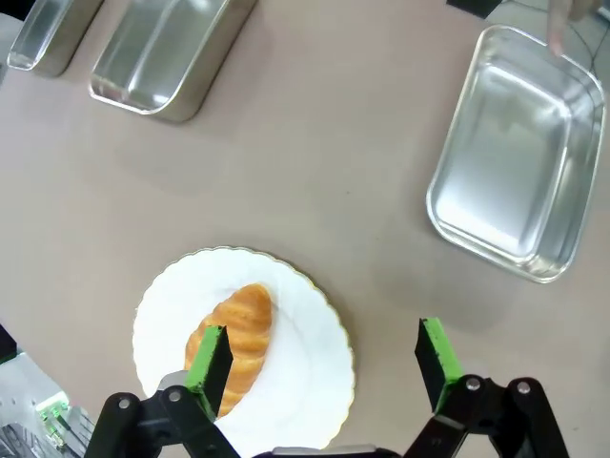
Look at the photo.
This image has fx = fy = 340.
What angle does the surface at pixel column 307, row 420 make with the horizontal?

10 degrees

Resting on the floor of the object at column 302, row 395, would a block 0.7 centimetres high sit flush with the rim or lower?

Yes

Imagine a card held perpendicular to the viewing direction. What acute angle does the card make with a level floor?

11 degrees

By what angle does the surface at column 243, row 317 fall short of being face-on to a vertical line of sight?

8 degrees

